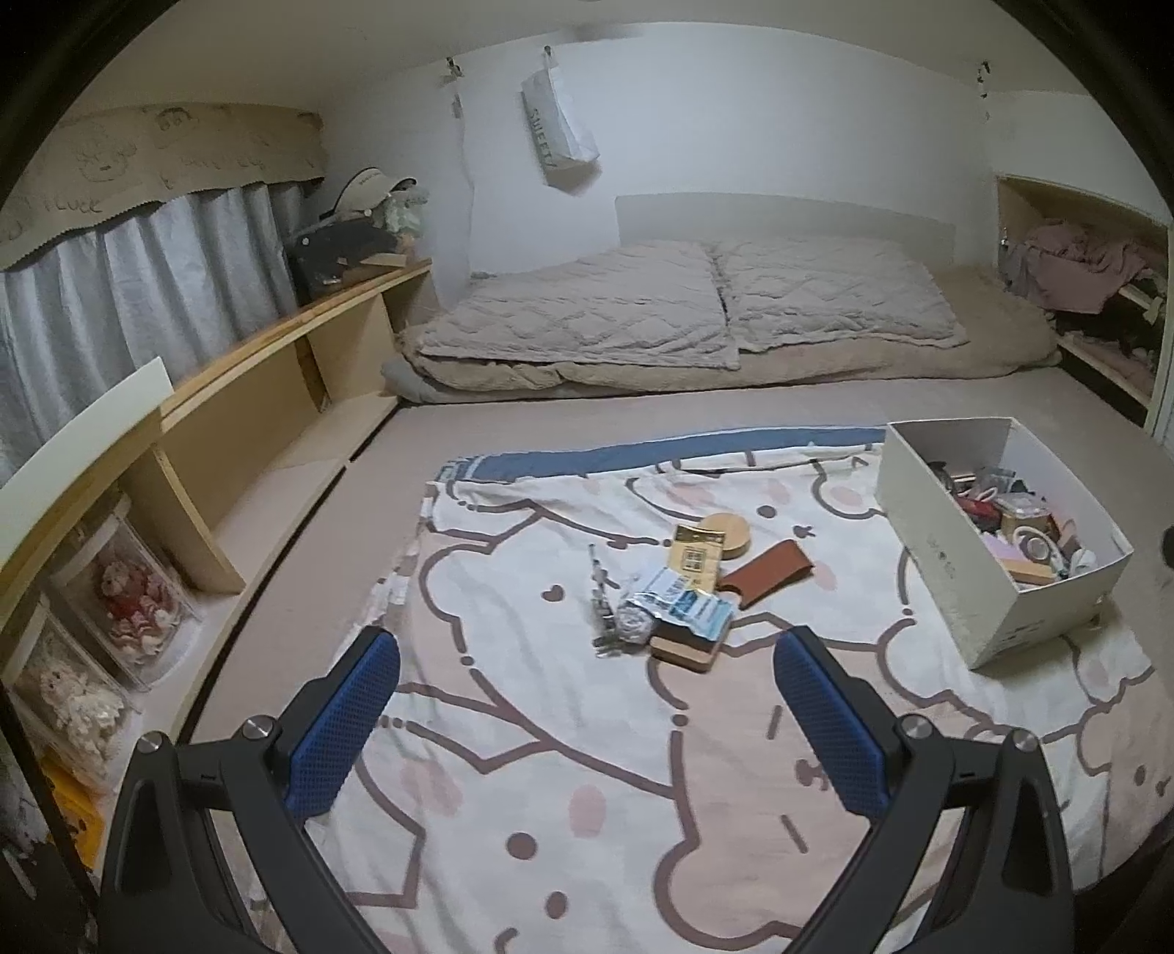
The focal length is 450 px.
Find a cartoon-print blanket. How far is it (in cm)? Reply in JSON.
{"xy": [557, 734], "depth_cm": 35.0}
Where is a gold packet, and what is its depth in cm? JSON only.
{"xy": [694, 559], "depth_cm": 45.2}
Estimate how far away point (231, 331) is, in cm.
75.8
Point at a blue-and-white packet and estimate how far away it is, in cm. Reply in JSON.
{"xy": [686, 605], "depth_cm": 41.4}
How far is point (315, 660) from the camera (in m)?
0.43
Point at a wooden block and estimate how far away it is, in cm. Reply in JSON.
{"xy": [686, 649], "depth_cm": 39.5}
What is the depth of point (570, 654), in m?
0.42
